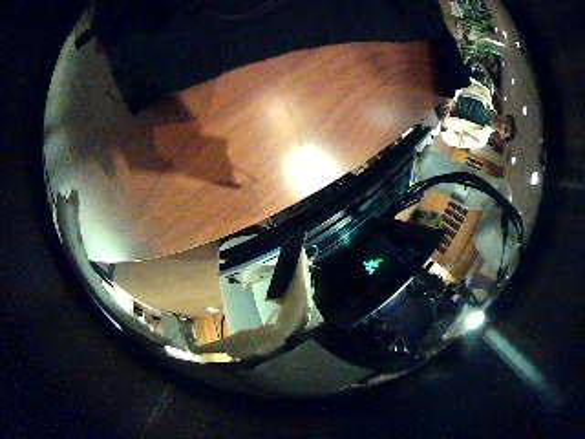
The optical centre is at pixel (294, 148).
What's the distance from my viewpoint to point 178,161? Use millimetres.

58

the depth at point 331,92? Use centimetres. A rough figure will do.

8

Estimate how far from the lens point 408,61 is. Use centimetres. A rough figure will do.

10

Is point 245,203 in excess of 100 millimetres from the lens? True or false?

False

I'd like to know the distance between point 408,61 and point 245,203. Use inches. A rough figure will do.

8

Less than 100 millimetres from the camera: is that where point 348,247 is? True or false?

False

